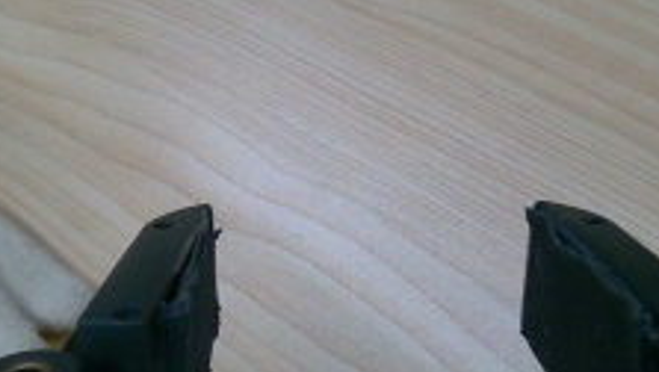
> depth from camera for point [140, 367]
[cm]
Its depth is about 6.9 centimetres.
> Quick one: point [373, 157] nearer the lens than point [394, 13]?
Yes.
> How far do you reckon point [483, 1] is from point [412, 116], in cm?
6.7 centimetres
